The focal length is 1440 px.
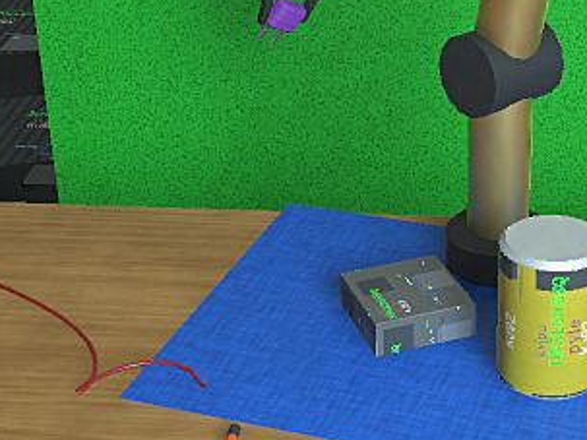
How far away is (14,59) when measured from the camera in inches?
89.64

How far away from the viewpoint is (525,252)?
0.950 meters

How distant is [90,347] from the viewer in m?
1.074

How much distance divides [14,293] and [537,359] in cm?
42.6

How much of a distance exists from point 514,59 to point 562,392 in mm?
246

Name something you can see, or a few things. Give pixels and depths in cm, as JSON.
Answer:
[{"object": "can", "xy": [551, 307], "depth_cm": 94.9}, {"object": "box", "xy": [407, 305], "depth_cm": 105.5}]

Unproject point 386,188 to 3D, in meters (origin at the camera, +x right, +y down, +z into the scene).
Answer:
(0.106, -0.035, 1.637)

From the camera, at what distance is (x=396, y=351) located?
1.050 meters

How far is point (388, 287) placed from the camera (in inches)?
42.44

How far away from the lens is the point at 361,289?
1077 mm

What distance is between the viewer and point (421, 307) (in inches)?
41.39

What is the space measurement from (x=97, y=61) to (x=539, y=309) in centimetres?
80.4

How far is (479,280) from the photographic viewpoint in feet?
3.682

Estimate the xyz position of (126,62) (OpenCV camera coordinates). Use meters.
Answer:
(-0.186, -0.175, 1.615)
